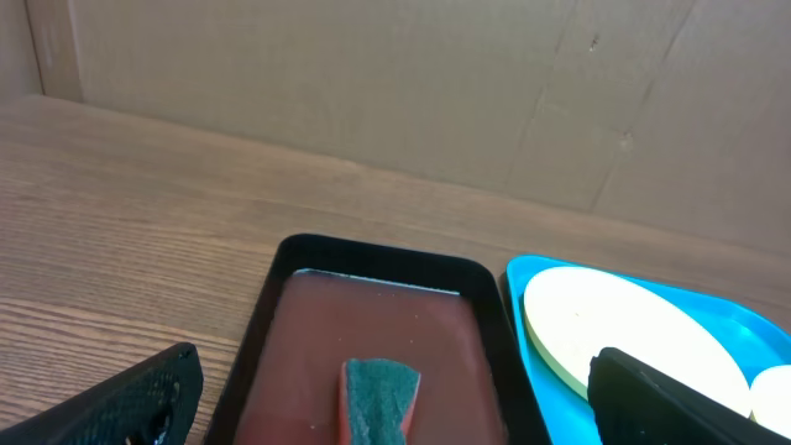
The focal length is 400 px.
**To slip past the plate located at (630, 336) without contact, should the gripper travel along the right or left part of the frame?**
left

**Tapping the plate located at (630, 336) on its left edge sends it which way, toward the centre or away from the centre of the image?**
away from the centre

